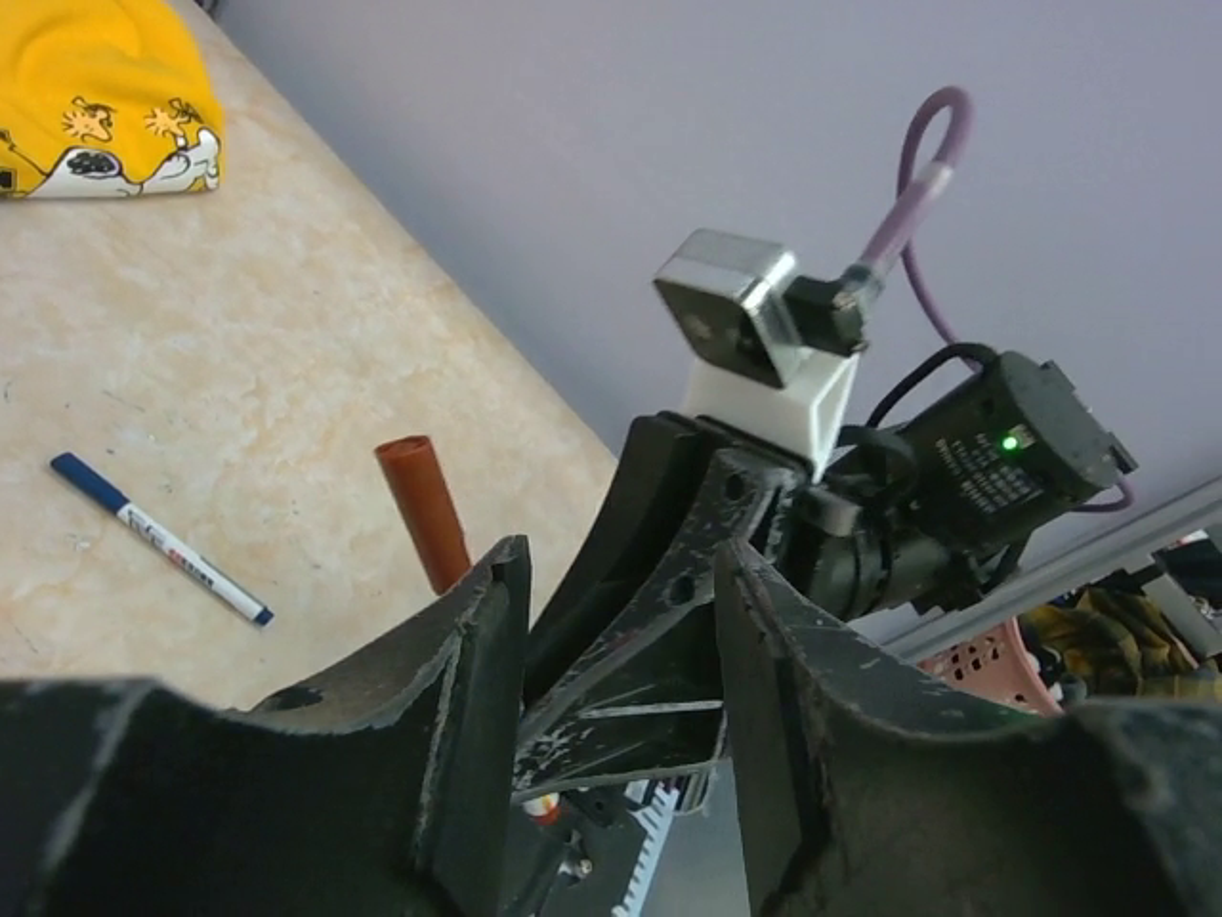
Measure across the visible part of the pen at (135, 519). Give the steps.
Real size: about 14.1 cm
Edges: (56, 457), (266, 622)
Apparent size = sqrt((266 - 56)^2 + (622 - 457)^2) = 267 px
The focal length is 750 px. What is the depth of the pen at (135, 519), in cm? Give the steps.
Distance = focal length * real size / apparent size = 750 * 14.1 / 267 = 39.6 cm
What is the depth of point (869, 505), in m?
0.275
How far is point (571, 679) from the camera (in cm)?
20.8
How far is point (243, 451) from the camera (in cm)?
48.6
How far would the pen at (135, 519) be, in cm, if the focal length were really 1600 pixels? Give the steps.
Distance = focal length * real size / apparent size = 1600 * 14.1 / 267 = 84.5 cm
